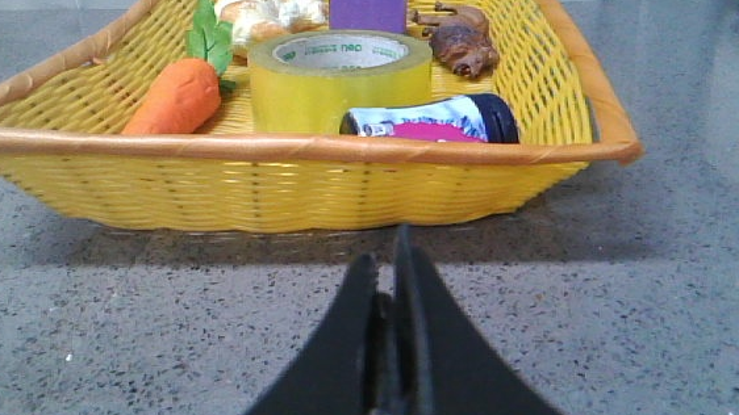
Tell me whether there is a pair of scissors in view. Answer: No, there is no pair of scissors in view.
Would a move to the left bring the gripper in line with the toy carrot at (179,93)? Answer in JSON. Answer: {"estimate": true}
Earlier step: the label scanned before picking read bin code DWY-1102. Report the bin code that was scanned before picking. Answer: DWY-1102
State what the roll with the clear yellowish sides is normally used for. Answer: Sealing boxes and packages
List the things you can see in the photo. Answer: A yellow woven basket on a speckled grey surface holds a carrot, a roll of tape, a dark-capped bottle with a colorful label, a brown roast-bird-like item, a purple object and a pale bread-like item, with dark gripper fingers in front.
